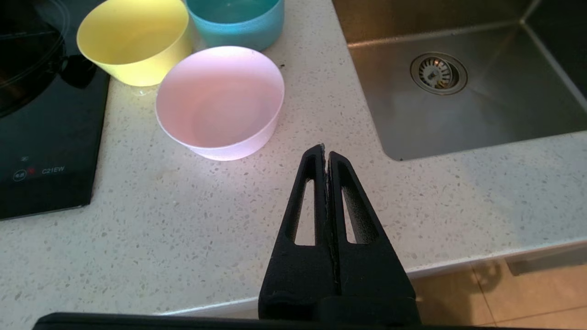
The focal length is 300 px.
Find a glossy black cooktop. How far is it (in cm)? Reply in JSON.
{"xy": [41, 137], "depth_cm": 31.5}
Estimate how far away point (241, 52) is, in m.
0.299
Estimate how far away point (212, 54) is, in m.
0.304
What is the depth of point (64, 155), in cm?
30.3
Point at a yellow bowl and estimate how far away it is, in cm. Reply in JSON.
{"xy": [132, 39], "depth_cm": 36.0}
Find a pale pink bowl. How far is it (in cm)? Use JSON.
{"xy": [220, 101], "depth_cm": 31.3}
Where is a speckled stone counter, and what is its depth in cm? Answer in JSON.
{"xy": [183, 238], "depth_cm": 26.3}
